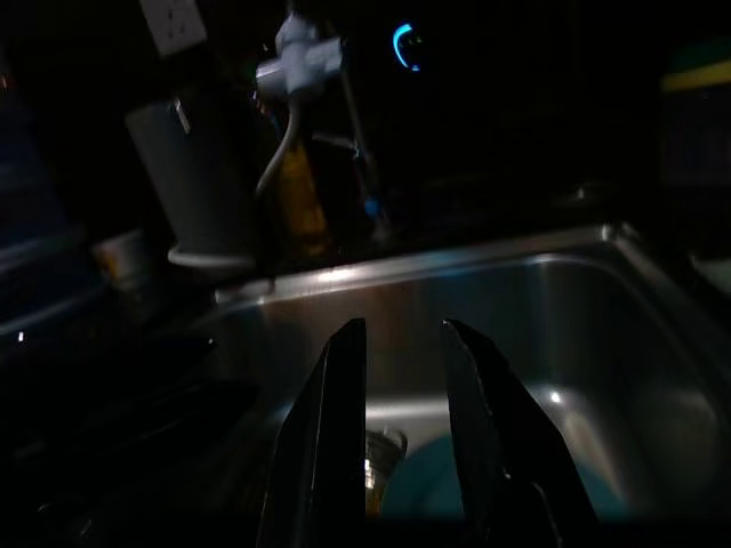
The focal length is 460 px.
- the spot at (203, 244) or the spot at (287, 33) nearer camera: The spot at (287, 33).
- measured distance the spot at (203, 244) to the spot at (287, 33): 316 mm.
- camera range to the spot at (699, 262): 341 mm.
- camera range to the spot at (557, 235): 494 mm.
- lens-to-spot at (221, 273) distance: 619 mm.
- depth of the spot at (653, 283): 348 mm.
